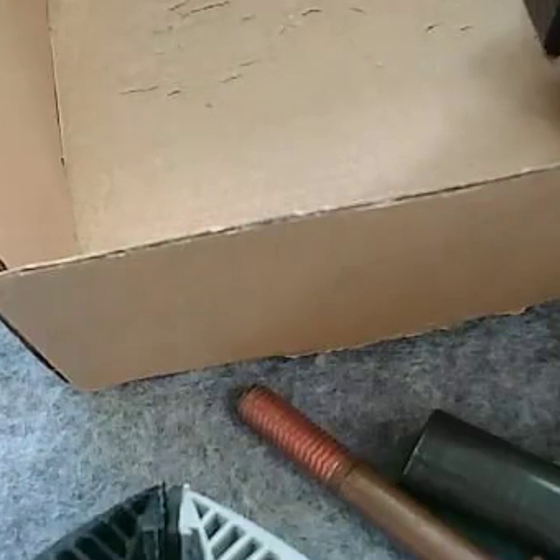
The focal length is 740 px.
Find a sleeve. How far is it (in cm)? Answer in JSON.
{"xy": [501, 481], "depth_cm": 13.5}
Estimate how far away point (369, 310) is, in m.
0.139
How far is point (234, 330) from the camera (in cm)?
13.7
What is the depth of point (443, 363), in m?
0.158
